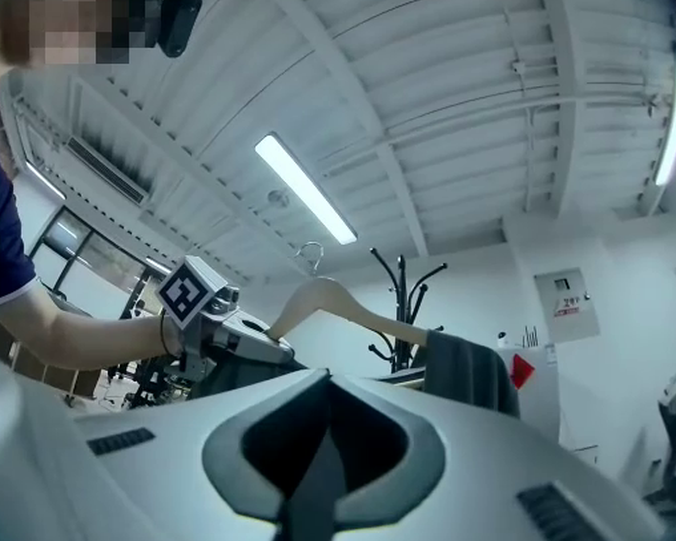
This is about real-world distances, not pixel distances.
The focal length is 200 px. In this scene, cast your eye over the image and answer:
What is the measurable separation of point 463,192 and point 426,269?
87.3cm

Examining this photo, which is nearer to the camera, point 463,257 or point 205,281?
point 205,281

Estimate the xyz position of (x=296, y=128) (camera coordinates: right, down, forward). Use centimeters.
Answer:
(-31.3, -111.9, 135.6)

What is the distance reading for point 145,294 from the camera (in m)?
3.332

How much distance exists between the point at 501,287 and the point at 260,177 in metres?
2.525

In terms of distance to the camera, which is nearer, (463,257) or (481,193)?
(481,193)

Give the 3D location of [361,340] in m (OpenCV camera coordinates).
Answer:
(0.251, 0.745, 2.039)

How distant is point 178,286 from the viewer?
193 mm

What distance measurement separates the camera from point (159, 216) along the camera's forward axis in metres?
2.479

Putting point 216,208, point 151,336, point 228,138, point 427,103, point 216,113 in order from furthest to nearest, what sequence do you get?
point 216,208
point 228,138
point 216,113
point 427,103
point 151,336

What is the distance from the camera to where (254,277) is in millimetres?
3770

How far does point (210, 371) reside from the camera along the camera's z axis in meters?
0.210

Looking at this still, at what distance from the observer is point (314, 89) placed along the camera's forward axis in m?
1.099

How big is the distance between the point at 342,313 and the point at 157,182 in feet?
10.074

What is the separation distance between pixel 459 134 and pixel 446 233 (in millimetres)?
1076

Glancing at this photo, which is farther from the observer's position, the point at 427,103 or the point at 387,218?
the point at 387,218

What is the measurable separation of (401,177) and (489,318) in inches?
55.30

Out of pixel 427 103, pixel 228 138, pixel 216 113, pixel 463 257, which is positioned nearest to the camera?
pixel 427 103

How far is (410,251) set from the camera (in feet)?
7.588

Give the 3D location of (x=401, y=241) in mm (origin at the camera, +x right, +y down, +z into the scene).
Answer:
(742, -344, 2290)

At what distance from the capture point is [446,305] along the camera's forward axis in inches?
70.15

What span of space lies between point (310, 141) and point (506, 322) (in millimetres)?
2215

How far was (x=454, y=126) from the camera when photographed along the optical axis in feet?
3.863
